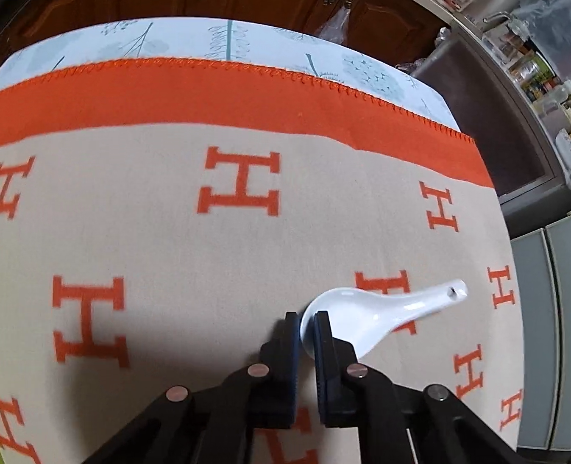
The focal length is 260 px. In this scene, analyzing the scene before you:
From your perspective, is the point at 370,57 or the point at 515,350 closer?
the point at 515,350

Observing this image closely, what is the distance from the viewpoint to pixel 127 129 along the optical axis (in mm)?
138

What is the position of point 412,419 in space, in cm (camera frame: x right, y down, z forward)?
(3.8, 5.6, 5.7)

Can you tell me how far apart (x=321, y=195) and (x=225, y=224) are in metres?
0.064

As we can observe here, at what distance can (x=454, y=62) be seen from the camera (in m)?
0.564

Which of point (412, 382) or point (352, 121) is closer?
point (412, 382)

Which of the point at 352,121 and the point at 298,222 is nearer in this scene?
the point at 298,222

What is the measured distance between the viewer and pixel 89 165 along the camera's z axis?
0.402ft

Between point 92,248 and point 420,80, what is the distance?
3.229 ft

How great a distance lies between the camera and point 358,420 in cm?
6.0

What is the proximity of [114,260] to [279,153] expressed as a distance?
118 millimetres

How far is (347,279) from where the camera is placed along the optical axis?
0.150 metres

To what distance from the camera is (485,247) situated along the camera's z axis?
0.709ft

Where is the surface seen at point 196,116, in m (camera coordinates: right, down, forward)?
(-0.060, -0.078, 0.156)

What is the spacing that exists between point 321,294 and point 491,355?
20.1 cm

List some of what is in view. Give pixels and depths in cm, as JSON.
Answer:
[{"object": "counter", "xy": [227, 39], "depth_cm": 20.9}, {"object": "blanket", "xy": [175, 238], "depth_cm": 12.7}, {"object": "white spoon", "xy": [370, 311], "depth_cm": 14.0}]

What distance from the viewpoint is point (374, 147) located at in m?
0.200

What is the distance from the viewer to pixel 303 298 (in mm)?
138
